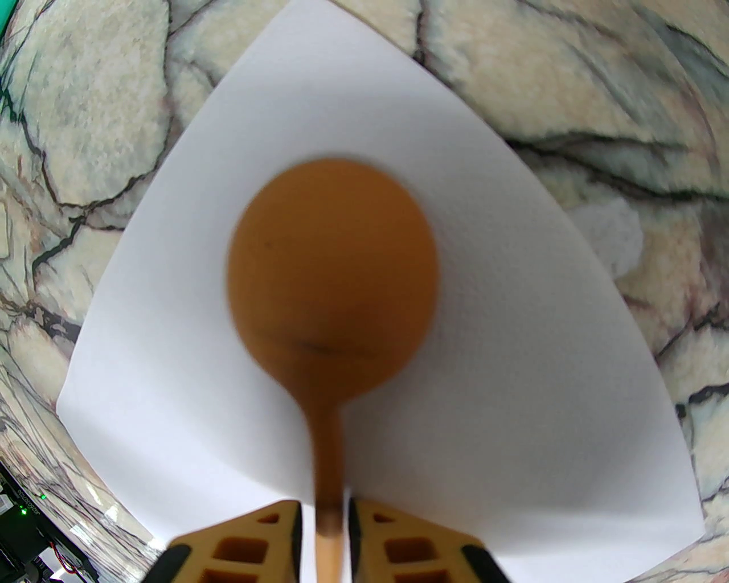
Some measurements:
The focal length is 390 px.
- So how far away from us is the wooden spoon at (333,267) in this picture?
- Estimated at 2.5 in.
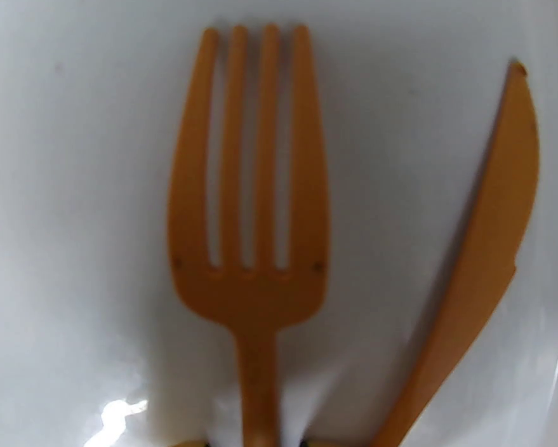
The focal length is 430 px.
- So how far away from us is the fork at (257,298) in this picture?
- Estimated at 2.9 in.
